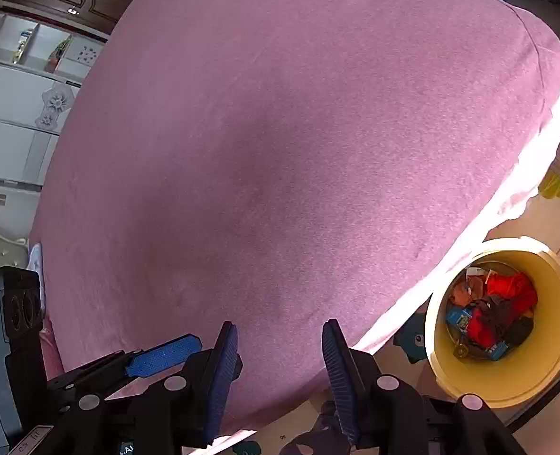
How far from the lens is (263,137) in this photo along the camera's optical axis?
0.341m

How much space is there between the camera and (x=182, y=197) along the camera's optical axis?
43.1cm

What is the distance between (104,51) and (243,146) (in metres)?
1.443

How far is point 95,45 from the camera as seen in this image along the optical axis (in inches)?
80.93

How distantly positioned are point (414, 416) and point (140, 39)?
1.100 metres

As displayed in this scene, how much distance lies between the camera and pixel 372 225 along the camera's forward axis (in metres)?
0.254

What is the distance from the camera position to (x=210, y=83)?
1.427ft

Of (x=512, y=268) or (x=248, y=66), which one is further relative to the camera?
(x=512, y=268)

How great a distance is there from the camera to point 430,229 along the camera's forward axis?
236mm

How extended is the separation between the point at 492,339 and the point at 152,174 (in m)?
0.799

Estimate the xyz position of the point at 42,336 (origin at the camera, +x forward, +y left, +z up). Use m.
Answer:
(0.951, 1.103, -0.471)

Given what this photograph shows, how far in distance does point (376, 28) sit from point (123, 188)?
57.4 cm

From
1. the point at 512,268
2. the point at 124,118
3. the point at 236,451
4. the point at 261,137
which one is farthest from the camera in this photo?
the point at 236,451

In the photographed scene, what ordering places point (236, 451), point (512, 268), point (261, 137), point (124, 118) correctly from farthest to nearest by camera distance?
point (236, 451)
point (124, 118)
point (512, 268)
point (261, 137)

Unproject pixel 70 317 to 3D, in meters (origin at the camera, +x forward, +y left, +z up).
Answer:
(0.817, 0.750, -0.301)

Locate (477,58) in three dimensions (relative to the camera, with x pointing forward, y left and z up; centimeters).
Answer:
(20.2, -19.1, 17.1)

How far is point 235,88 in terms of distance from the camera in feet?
1.283

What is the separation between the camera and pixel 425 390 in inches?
24.41

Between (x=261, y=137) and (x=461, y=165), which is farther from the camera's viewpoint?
(x=261, y=137)

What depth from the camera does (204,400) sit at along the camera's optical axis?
2.85 inches

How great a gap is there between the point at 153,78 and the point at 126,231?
1.221ft

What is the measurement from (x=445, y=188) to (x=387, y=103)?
0.314ft
